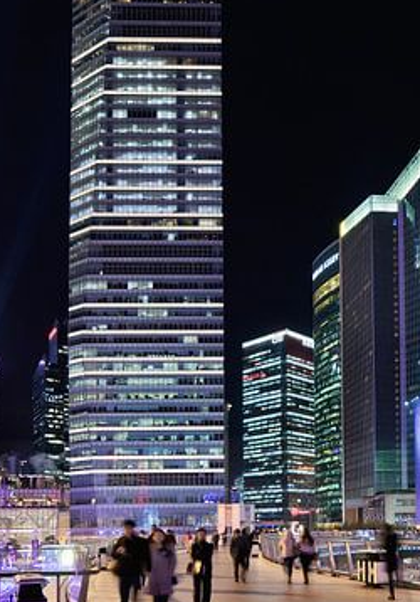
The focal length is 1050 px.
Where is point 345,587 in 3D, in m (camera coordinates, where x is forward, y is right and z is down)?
(28.77, 3.61, 7.68)

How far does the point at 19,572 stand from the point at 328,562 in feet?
72.0

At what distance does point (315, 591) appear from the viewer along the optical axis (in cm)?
2765

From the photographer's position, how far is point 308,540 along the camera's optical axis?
105 ft

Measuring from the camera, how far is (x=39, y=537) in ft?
215

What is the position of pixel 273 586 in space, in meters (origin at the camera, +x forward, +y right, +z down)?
(29.88, 1.75, 7.96)

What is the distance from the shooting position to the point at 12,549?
76.6 ft

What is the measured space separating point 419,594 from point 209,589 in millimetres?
7046

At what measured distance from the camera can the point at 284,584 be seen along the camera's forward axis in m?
30.4

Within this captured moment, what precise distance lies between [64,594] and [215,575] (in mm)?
17264

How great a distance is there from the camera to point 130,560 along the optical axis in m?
19.0

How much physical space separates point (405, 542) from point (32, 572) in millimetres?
15739

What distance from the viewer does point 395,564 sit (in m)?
26.7

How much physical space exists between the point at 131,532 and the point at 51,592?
6.12 feet

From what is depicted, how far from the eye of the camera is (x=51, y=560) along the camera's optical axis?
21.8 m

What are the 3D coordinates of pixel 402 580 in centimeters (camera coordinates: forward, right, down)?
(2868, 511, 746)

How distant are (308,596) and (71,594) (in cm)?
829

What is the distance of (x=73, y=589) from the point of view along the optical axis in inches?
760
